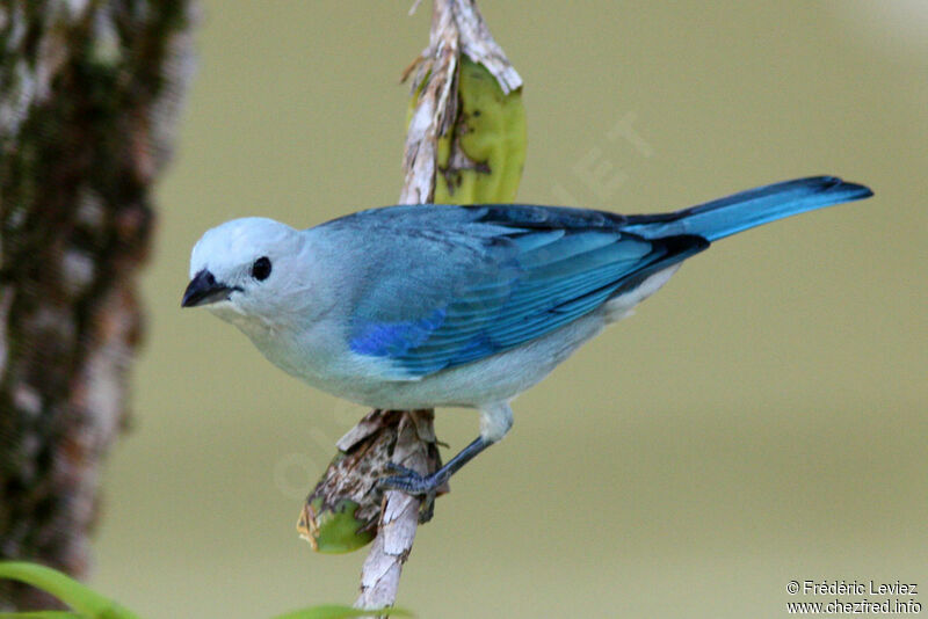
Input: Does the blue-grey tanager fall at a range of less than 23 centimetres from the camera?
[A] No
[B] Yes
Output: [A]
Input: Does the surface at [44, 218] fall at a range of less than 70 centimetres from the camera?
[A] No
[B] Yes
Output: [B]
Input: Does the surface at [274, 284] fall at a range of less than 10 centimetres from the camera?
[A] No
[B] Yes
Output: [A]
